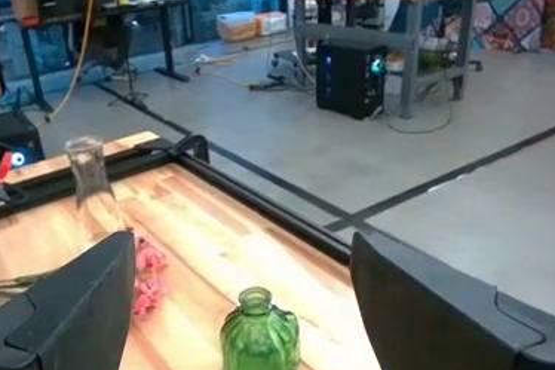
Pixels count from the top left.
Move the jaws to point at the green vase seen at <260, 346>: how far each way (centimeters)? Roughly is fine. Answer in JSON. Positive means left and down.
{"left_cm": -3, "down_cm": 20}
